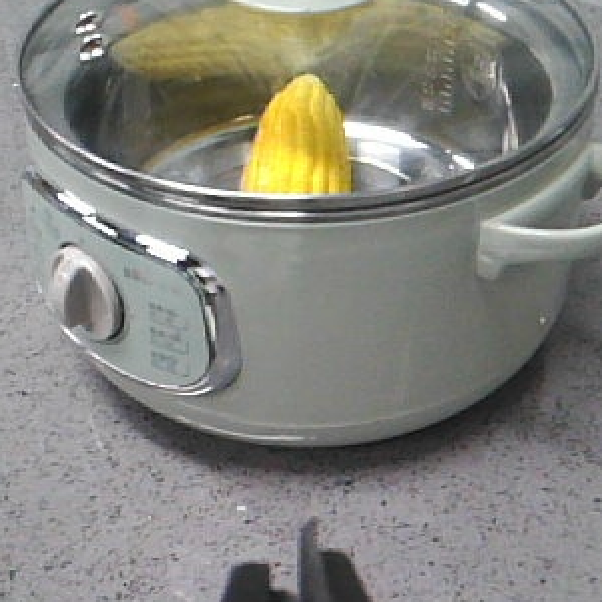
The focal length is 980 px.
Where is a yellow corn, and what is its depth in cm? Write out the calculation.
Location: (298, 140)
Edge pixels: (255, 137), (343, 133)
Span in pixels = sqrt((343 - 255)**2 + (137 - 133)**2) = 88 px
Real span ~ 4.0 cm
Depth = focal length * real span / span in pixels = 980 * 4.0 / 88 = 44.5 cm
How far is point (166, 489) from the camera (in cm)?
41.8
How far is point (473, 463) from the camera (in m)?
0.423
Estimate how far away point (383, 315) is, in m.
0.356
